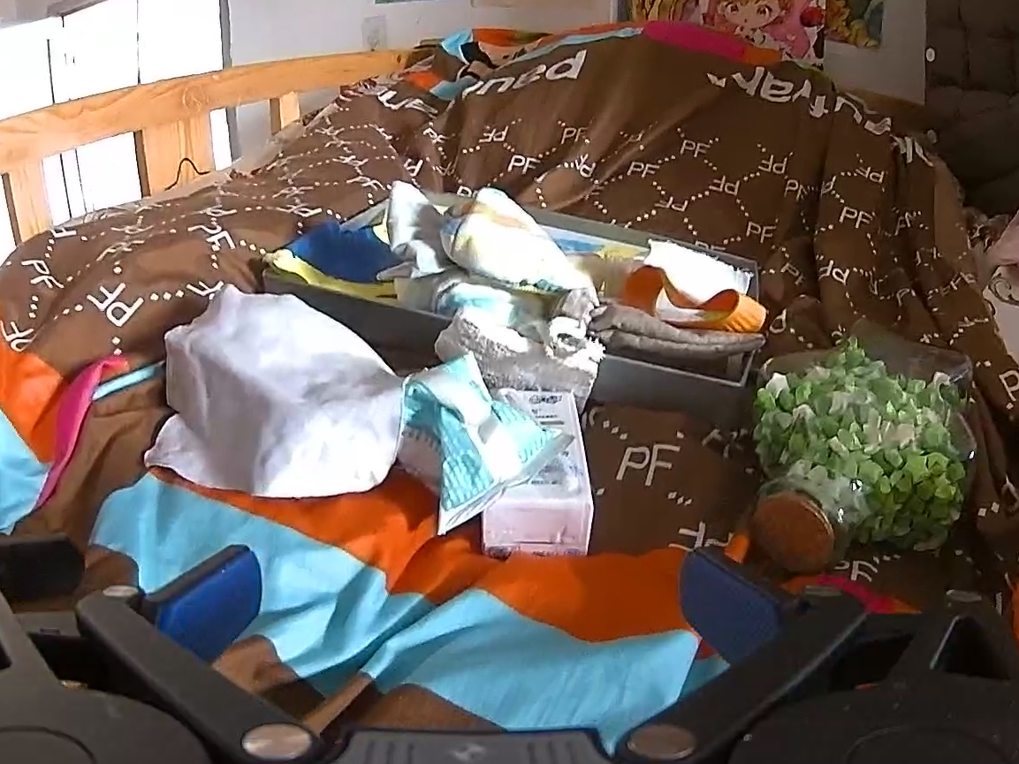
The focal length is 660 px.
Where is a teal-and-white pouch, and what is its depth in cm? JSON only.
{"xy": [471, 433], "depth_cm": 28.9}
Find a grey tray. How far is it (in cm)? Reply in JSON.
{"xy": [675, 381], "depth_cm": 37.3}
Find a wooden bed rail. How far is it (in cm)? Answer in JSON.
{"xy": [20, 133], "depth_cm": 49.9}
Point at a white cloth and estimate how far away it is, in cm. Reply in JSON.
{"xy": [286, 398], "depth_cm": 29.8}
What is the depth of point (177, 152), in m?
0.71
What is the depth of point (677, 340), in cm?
39.4
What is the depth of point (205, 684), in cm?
6.5
